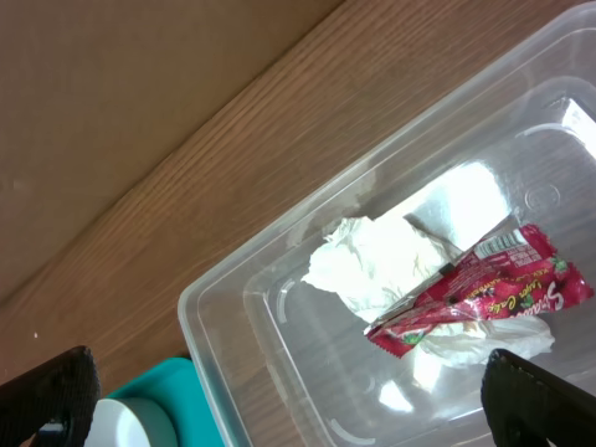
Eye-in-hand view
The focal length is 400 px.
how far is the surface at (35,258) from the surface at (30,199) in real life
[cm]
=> 15.3 cm
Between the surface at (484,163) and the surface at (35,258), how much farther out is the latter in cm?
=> 22.9 cm
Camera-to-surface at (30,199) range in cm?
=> 41.8 cm
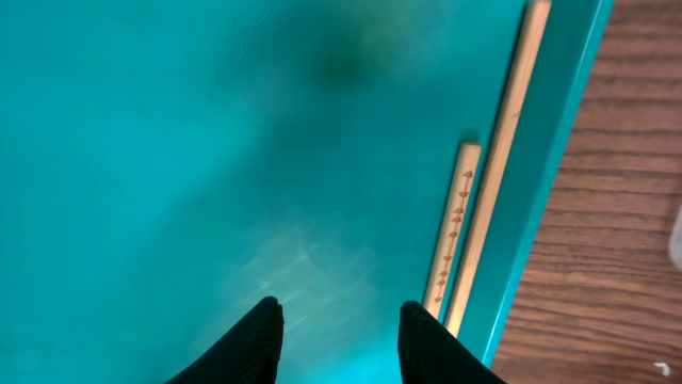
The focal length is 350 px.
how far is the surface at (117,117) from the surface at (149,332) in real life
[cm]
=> 10.3 cm
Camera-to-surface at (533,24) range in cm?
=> 12.0 cm
